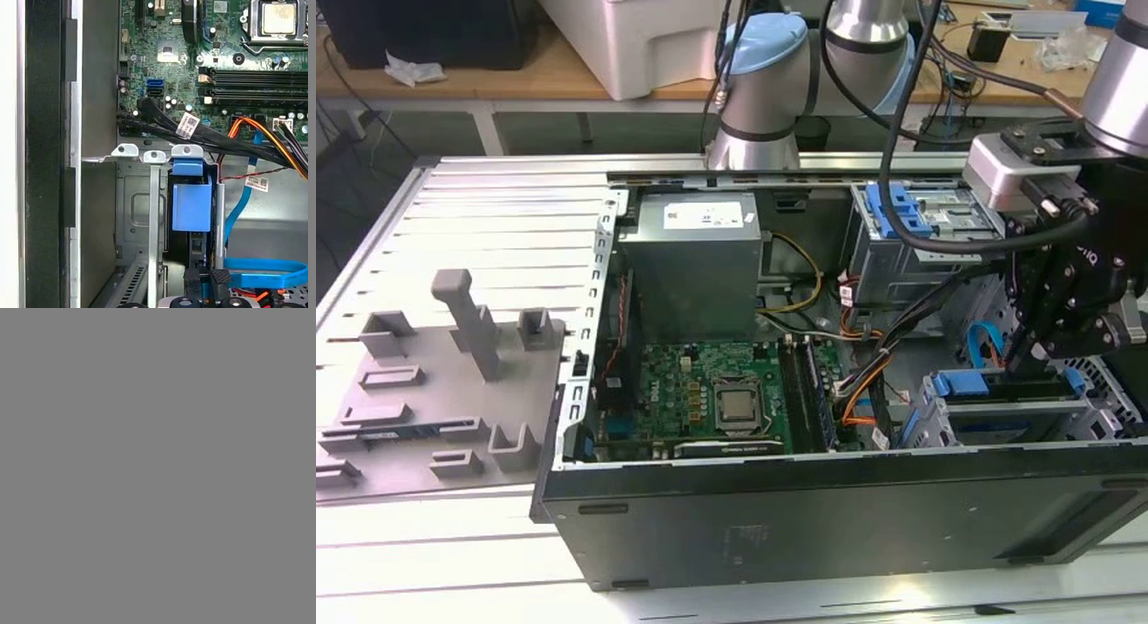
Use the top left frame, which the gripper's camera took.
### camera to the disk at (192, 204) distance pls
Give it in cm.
16 cm.

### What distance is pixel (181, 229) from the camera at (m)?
0.16 m.

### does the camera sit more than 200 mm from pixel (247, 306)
No.

